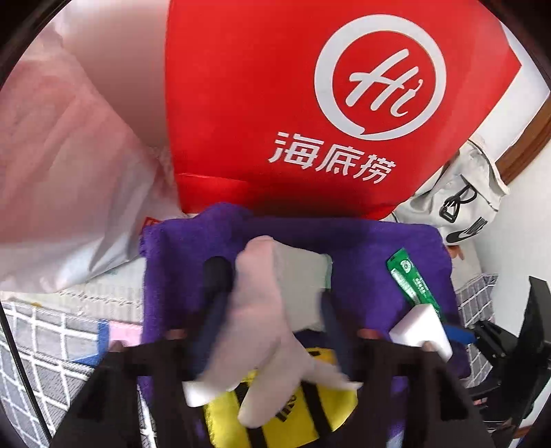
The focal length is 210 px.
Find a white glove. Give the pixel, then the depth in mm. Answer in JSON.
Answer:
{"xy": [262, 310], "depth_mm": 112}

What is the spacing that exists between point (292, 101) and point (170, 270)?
0.127 m

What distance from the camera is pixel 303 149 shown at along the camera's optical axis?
124mm

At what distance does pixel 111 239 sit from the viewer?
115 millimetres

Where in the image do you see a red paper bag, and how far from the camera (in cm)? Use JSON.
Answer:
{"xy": [310, 103], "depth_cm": 9.4}

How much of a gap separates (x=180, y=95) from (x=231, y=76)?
28 millimetres

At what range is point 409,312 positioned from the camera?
0.597 feet

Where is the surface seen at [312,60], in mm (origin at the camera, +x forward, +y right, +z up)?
(70, 19, 82)

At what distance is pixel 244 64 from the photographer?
72 millimetres

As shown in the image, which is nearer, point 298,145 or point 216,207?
point 298,145

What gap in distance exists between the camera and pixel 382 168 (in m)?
0.140

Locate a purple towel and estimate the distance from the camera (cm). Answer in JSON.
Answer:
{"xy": [379, 248], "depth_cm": 21.8}

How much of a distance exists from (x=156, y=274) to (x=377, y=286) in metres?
0.205

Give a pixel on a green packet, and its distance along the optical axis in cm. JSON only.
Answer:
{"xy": [410, 279], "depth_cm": 21.5}

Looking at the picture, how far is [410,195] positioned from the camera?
0.593ft

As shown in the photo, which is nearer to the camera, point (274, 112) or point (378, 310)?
point (274, 112)

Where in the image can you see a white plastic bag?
(69, 172)

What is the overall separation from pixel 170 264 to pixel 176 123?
9.0 cm

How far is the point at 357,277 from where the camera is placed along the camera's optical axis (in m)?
0.199

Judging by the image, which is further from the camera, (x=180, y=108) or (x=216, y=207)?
(x=216, y=207)

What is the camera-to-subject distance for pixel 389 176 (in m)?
0.150

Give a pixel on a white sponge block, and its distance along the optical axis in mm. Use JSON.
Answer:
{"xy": [420, 327], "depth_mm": 157}

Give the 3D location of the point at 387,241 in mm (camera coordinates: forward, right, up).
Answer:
(216, 131, -2)
